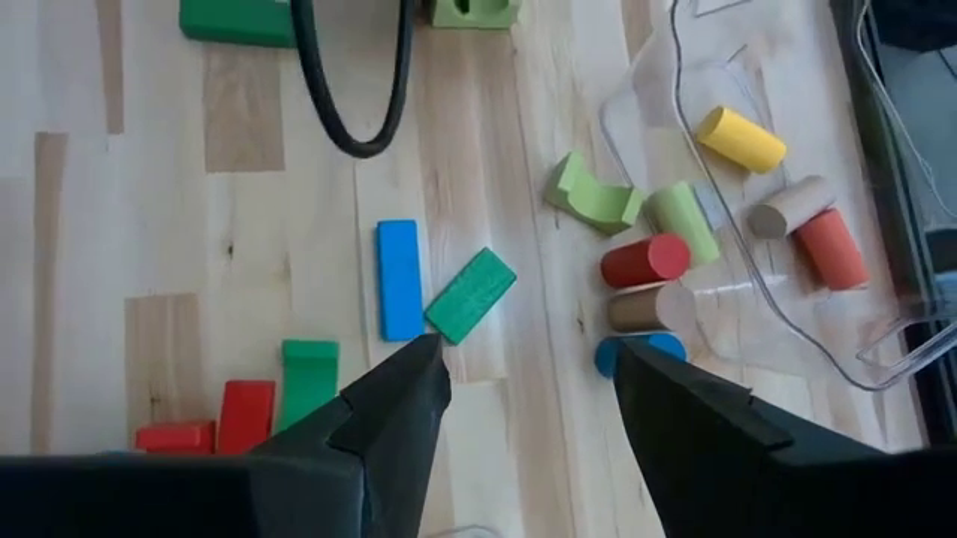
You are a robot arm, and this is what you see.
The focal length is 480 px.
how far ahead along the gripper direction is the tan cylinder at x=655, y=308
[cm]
Estimated 16.6 cm.
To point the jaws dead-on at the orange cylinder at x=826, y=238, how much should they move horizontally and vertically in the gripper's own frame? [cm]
Go 25.2 cm to the right and 4.9 cm down.
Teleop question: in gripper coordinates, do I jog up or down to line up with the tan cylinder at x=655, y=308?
For pointing at the tan cylinder at x=655, y=308, the required vertical shift in gripper coordinates is down.
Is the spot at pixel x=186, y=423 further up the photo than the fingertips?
No.
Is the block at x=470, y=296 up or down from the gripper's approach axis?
In the gripper's own frame, pointing straight at the block at x=470, y=296 requires the gripper to move down.
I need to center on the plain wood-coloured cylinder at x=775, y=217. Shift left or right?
For the plain wood-coloured cylinder at x=775, y=217, it's right.
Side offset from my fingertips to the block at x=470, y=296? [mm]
Approximately 21 mm to the left.
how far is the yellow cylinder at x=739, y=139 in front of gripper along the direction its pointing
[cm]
About 27.9 cm along the axis.
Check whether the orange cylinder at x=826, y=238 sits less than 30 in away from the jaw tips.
yes
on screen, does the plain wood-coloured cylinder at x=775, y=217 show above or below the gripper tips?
The plain wood-coloured cylinder at x=775, y=217 appears above the gripper tips in the camera image.
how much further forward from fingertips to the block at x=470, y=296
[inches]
7.3 in or so.
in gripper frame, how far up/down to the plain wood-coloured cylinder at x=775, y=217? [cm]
Shift 3.3 cm down.
